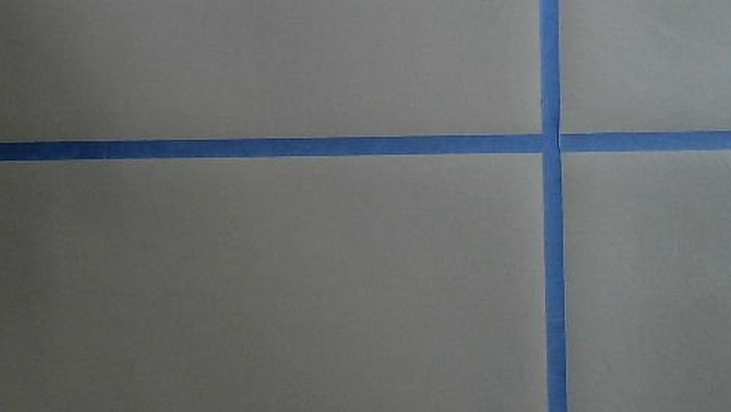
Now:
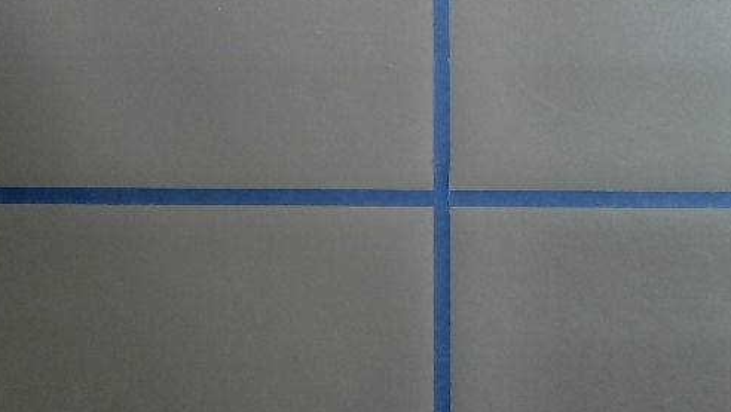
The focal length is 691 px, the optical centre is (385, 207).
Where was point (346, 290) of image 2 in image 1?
[448, 246]
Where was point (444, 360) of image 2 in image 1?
[558, 321]
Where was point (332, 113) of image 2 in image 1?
[427, 52]
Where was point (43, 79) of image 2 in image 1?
[113, 24]
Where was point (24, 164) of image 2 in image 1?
[97, 117]
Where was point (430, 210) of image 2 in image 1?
[538, 156]
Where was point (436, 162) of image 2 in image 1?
[544, 103]
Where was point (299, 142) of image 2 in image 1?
[392, 84]
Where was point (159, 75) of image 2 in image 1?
[237, 15]
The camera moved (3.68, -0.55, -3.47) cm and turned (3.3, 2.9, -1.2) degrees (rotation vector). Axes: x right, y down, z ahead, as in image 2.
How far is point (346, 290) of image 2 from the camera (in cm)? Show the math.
In image 1: (448, 246)
Lens distortion: small
With the camera's turn undone = (448, 246) rotated by (-3.3, -2.9, 1.2) degrees = (412, 287)
Shift in x = 412 - 346 = 66 px
Pixels from centre = 412 - 385 = 27 px
Depth = (focal length * move right - pixels from centre * move ahead) / shift = (691 * 3.68 - 27 * (-3.47)) / 66 = (2542.88 - (-93.69)) / 66 = 2636.57 / 66 = 39.9 cm
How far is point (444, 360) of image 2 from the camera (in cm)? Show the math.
In image 1: (558, 321)
Lens distortion: small
With the camera's turn undone = (558, 321) rotated by (-3.3, -2.9, 1.2) degrees = (520, 364)
Shift in x = 520 - 444 = 76 px
Pixels from centre = 520 - 385 = 135 px
Depth = (focal length * move right - pixels from centre * move ahead) / shift = (691 * 3.68 - 135 * (-3.47)) / 76 = (2542.88 - (-468.45)) / 76 = 3011.33 / 76 = 39.6 cm
